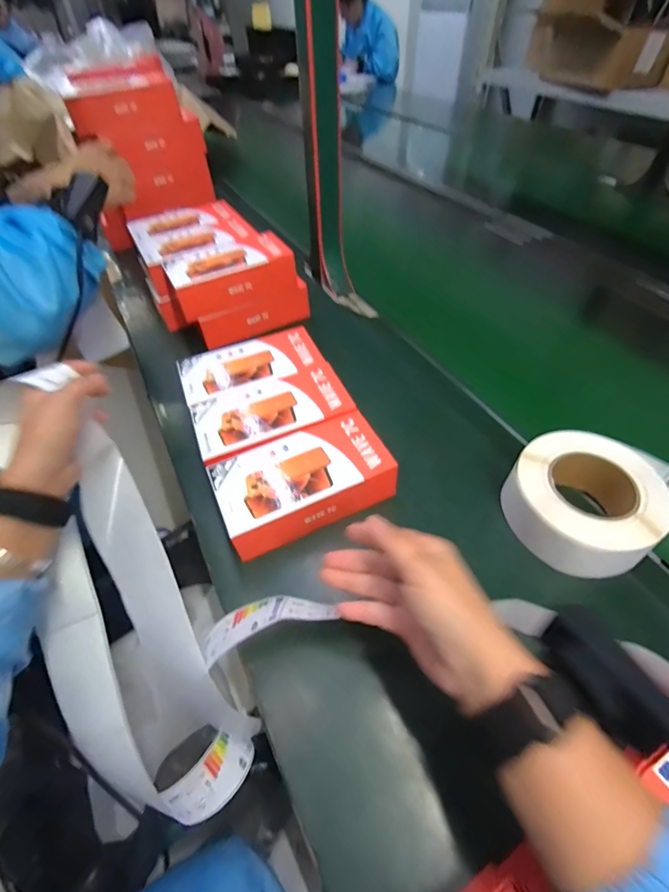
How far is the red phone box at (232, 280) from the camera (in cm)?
63.9
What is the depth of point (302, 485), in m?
0.418
